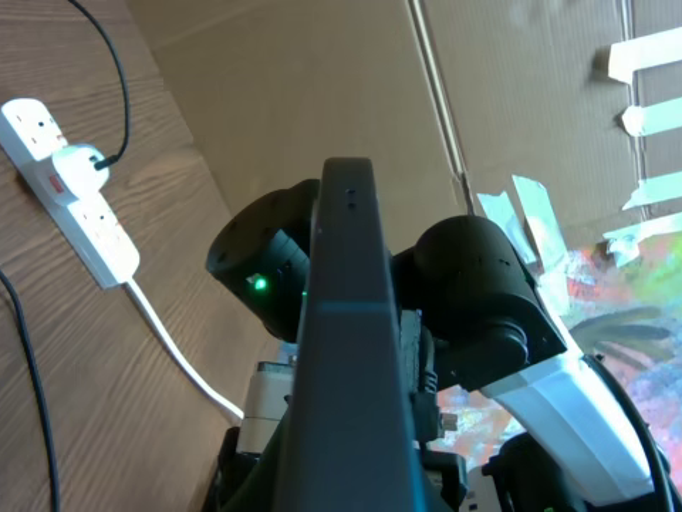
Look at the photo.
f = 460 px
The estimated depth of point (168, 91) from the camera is 79.6 cm.
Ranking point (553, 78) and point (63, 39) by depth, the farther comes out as point (553, 78).
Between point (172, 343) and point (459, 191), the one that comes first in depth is point (172, 343).
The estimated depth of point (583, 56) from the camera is 74.2 cm.
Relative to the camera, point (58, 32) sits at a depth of 56.5 cm.
